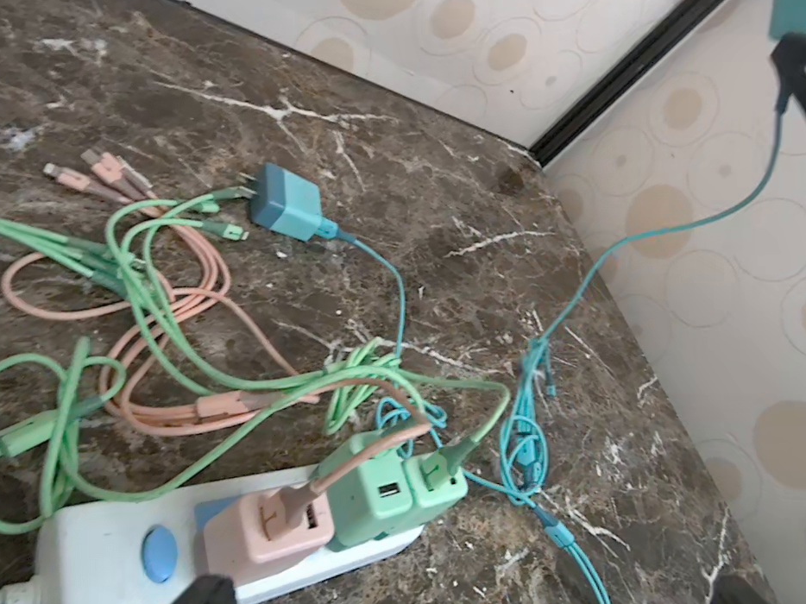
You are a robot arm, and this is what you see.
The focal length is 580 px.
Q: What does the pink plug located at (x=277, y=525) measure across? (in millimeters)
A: 32mm
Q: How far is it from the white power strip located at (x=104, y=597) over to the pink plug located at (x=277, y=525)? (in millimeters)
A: 70mm
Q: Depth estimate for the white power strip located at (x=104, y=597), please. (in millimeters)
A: 219mm
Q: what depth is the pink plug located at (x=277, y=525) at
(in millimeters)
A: 220mm
